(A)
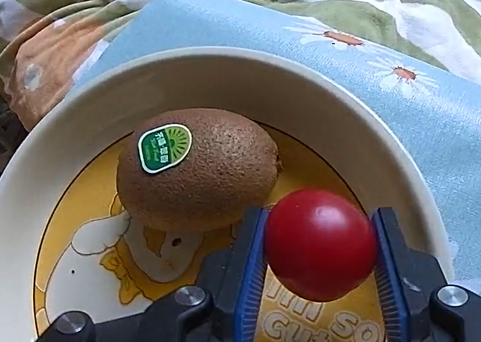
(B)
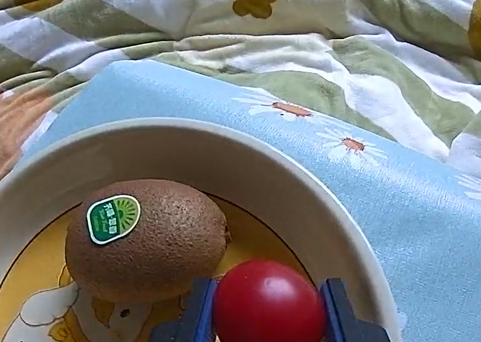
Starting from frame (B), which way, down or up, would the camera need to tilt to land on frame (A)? down
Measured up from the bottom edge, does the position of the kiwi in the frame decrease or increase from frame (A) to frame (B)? decrease
